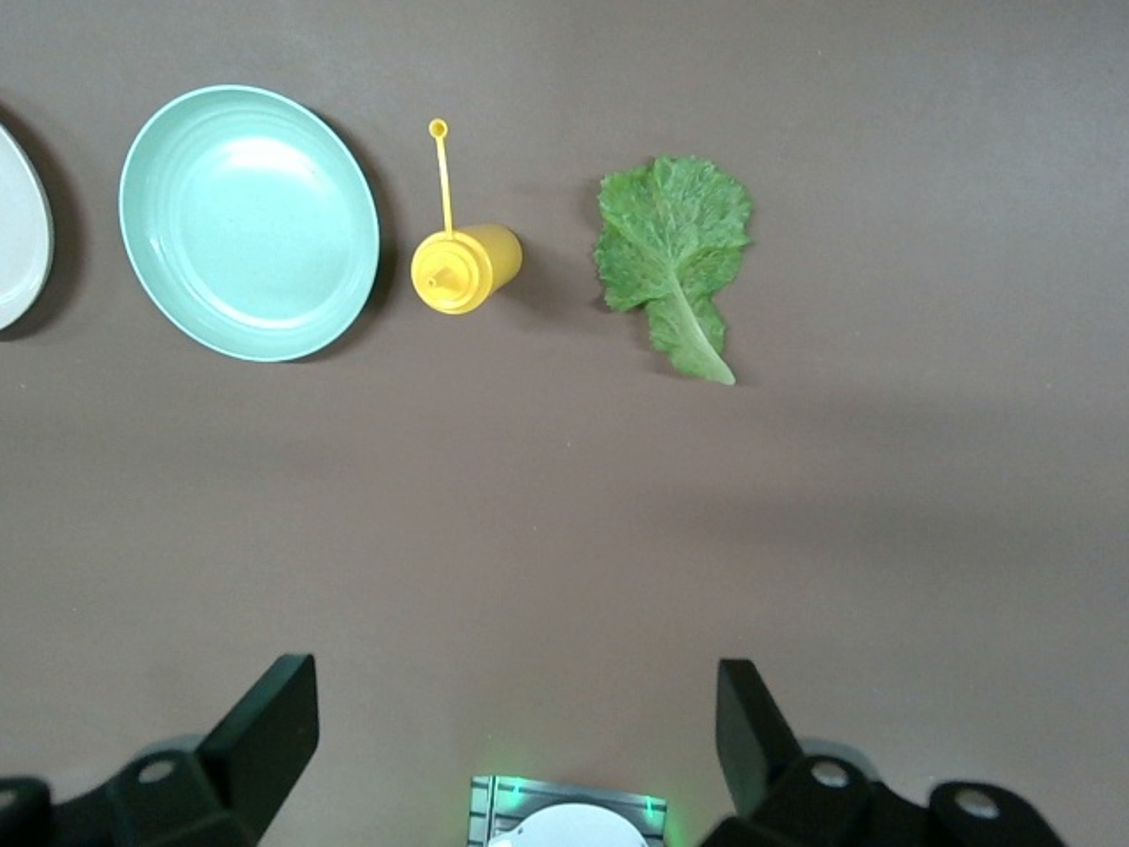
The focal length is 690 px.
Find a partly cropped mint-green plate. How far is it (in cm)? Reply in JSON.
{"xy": [244, 203], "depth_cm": 52.1}
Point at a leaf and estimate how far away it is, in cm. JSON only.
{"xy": [672, 242], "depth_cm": 49.5}
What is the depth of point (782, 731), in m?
0.12
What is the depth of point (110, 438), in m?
0.59
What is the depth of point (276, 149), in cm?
50.6
